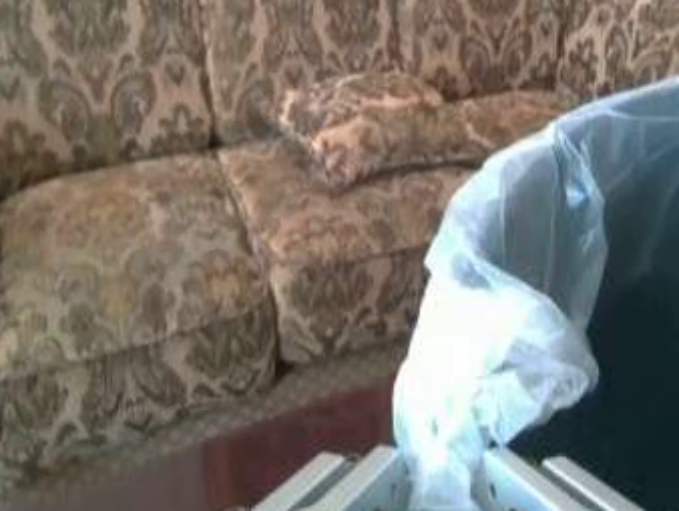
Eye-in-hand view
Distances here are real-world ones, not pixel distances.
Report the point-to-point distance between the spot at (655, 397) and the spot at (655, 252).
1.9 inches

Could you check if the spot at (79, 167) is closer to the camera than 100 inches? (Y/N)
Y

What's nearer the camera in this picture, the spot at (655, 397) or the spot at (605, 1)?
the spot at (655, 397)

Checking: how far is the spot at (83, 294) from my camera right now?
47.2 inches

